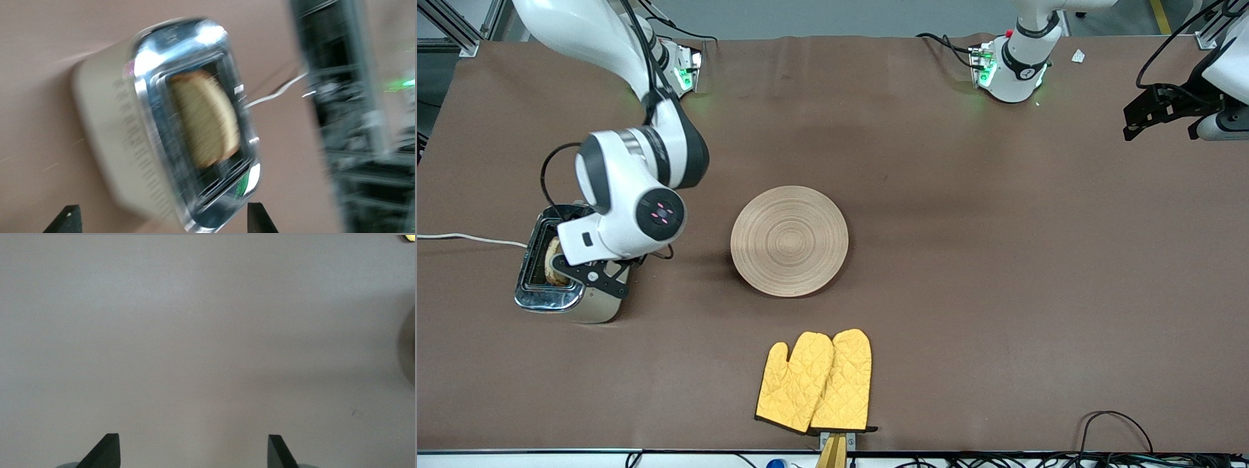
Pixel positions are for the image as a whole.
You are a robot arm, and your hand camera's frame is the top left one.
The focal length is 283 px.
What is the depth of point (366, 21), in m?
1.268
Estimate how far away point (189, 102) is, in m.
0.300
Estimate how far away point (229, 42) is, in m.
0.641
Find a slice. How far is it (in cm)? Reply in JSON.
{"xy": [204, 118], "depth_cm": 29.5}
